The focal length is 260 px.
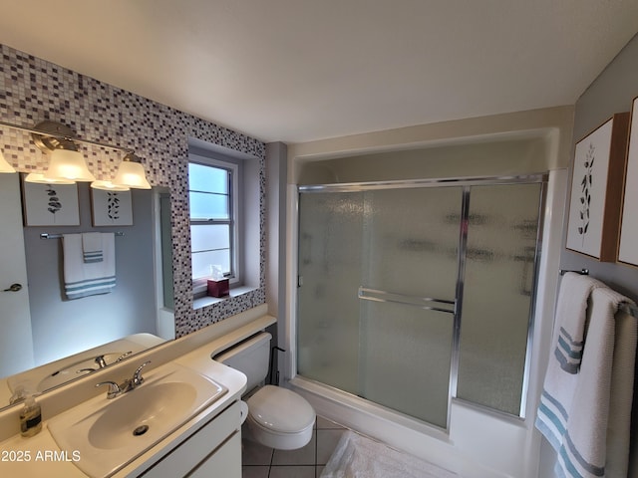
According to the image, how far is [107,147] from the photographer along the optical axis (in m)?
1.24

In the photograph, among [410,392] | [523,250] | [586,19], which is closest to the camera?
[586,19]

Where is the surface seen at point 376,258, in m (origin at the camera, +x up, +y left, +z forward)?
(-0.15, -0.45, 2.01)

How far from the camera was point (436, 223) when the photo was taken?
1.78 m

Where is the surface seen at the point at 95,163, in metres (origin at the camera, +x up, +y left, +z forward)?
(0.36, 1.06, 1.22)

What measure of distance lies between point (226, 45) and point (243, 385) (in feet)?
4.92

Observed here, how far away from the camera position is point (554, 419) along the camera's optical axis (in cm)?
107

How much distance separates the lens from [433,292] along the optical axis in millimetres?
1812

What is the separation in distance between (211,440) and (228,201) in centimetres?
160

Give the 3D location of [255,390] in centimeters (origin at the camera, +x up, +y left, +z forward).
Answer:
(-119, 50, 202)

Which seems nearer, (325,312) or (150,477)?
(150,477)

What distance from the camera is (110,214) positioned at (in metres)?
1.27

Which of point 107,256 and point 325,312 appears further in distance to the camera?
point 325,312

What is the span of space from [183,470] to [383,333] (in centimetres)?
146

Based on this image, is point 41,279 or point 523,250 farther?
point 523,250

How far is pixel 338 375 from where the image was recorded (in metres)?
2.22

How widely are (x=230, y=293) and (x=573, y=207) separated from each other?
213 centimetres

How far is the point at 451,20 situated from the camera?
2.54 feet

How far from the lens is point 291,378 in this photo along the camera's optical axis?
2.31 m

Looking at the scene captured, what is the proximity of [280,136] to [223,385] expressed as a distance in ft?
5.43

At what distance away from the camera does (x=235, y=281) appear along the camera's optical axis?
221 centimetres

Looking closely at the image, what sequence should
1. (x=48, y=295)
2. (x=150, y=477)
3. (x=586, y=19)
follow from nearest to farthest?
(x=586, y=19), (x=150, y=477), (x=48, y=295)

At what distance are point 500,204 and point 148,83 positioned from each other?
200cm
